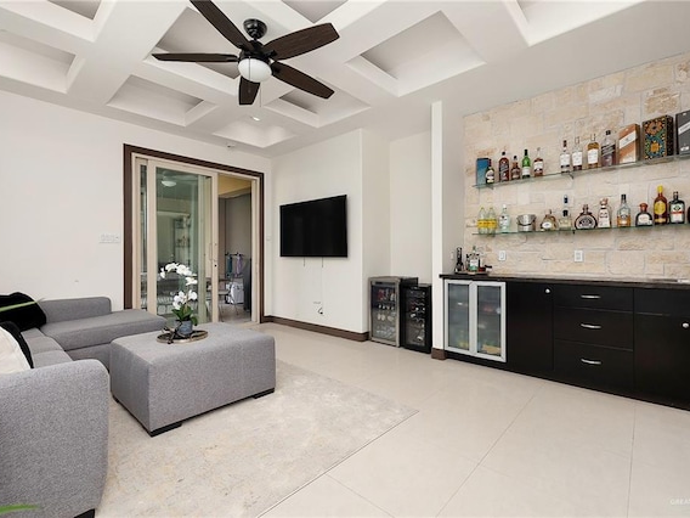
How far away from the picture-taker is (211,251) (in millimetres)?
5280

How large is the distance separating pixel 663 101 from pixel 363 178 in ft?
9.84

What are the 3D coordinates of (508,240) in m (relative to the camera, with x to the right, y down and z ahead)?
(1.82, -0.21, 3.84)

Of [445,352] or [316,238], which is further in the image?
[316,238]

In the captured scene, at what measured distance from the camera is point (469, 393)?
9.41ft

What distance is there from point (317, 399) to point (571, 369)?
7.14 ft

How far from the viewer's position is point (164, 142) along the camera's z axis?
4.75 meters

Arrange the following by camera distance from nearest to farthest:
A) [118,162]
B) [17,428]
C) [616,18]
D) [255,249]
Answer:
[17,428] < [616,18] < [118,162] < [255,249]

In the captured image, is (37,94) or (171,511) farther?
(37,94)

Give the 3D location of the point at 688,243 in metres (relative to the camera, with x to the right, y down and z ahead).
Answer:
(2.85, -0.13, 2.84)

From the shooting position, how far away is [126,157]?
174 inches

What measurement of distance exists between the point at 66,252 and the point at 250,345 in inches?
110

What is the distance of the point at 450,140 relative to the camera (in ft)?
12.8

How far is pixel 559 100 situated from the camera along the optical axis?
3.49 metres

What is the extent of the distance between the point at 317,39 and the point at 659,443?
10.8 feet

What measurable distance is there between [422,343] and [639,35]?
3.35m

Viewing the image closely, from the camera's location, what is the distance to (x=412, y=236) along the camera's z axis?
15.9 feet

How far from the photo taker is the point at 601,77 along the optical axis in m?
3.22

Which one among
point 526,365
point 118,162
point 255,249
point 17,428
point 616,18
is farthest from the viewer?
point 255,249

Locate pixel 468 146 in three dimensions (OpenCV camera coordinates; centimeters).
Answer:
(149, -135, 417)

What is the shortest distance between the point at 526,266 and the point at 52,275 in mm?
5147

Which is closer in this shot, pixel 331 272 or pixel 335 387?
pixel 335 387

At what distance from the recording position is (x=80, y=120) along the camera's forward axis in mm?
4089
